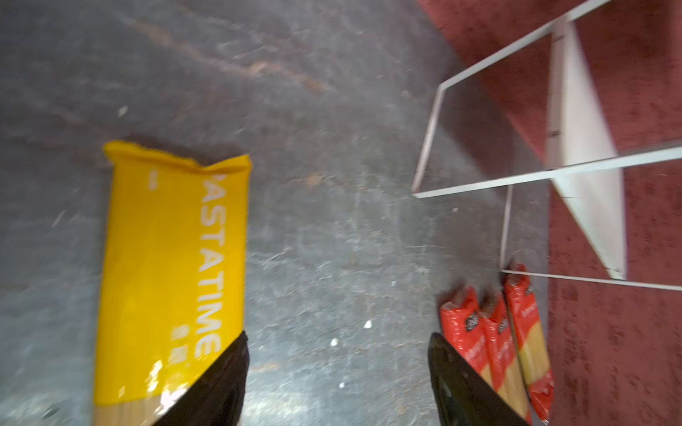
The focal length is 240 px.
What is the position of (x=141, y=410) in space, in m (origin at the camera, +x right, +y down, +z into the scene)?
(-0.122, 0.115, 0.148)

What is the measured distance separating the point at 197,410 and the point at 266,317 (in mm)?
163

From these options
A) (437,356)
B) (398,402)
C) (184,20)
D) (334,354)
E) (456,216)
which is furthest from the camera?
(456,216)

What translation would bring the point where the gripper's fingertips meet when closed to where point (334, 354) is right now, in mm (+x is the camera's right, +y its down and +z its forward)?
(-4, 89, 158)

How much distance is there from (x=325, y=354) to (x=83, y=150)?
0.251 m

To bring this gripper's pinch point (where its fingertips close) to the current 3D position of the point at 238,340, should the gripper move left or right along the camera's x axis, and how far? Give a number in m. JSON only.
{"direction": "left", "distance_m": 0.036}

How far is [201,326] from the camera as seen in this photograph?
6.56 inches

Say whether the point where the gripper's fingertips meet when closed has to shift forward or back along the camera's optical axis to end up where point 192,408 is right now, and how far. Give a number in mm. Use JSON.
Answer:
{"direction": "back", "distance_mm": 32}

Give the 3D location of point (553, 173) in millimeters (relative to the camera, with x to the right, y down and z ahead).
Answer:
(195, -32, 217)

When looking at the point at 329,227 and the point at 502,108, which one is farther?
the point at 502,108

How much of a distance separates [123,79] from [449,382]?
0.257 m

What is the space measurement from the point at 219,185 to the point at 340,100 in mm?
176

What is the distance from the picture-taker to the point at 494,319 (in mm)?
393

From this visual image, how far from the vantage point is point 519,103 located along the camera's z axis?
0.555 meters

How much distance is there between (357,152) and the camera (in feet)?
0.964

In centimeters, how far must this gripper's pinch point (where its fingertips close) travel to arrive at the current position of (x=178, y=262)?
12.9

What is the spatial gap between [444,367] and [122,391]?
187 millimetres

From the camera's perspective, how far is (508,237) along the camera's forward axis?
51.4 cm

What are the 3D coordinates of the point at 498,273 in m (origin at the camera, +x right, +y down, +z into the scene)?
(0.320, 0.116, 0.478)

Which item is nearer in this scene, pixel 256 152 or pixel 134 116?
pixel 134 116

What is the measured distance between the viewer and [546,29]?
0.290 meters

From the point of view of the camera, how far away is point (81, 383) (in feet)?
0.495

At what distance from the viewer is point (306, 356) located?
0.234 metres

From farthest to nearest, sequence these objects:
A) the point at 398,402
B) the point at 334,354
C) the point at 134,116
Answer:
the point at 398,402
the point at 334,354
the point at 134,116

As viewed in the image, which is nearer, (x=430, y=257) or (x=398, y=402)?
(x=398, y=402)

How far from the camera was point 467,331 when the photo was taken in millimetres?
345

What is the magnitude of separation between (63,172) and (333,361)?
26.0cm
